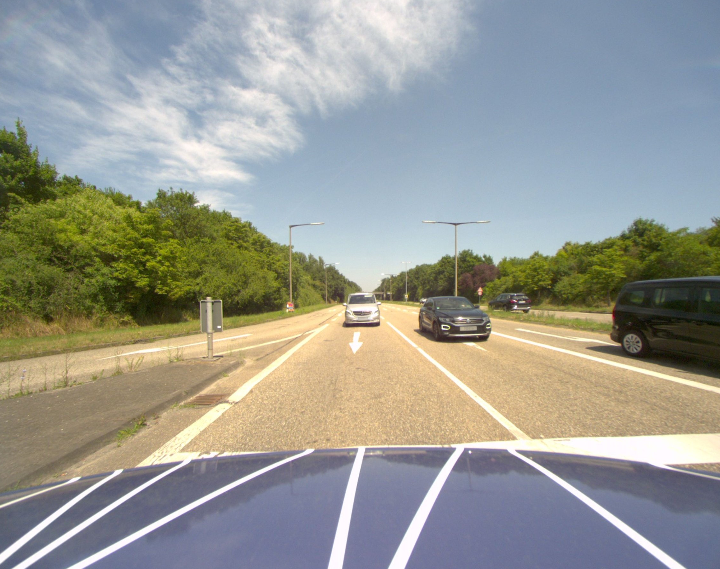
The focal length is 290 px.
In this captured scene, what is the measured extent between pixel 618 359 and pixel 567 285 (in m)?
34.0

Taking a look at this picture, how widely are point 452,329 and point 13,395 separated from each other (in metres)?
10.2

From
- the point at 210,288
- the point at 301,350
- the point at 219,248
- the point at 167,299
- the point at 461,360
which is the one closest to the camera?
the point at 461,360

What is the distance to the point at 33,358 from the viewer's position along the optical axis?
8.38m

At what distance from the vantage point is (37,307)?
14123mm

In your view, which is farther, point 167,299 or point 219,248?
point 219,248

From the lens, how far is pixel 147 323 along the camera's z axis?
18358mm

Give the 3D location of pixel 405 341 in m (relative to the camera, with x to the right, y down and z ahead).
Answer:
(1.67, 2.12, 10.60)

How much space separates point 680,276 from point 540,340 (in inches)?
1100

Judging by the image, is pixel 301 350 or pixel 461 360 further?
pixel 301 350

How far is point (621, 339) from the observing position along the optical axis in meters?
7.01

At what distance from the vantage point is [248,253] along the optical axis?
28434 millimetres

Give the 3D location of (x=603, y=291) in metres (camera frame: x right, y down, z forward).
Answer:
(26.58, 0.78, 31.49)

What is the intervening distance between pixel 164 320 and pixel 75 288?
17.0ft

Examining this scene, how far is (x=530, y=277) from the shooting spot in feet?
145

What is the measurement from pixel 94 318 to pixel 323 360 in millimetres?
15775

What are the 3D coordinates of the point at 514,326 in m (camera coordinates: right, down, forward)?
(7.99, 2.18, 14.82)

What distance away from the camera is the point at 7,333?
1281 centimetres

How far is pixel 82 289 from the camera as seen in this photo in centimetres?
1561

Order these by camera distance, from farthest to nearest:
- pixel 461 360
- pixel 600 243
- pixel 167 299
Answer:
pixel 600 243 > pixel 167 299 > pixel 461 360

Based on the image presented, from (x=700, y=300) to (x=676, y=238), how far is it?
102 feet

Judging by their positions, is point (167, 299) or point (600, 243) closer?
point (167, 299)

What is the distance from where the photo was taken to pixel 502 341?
32.6 ft
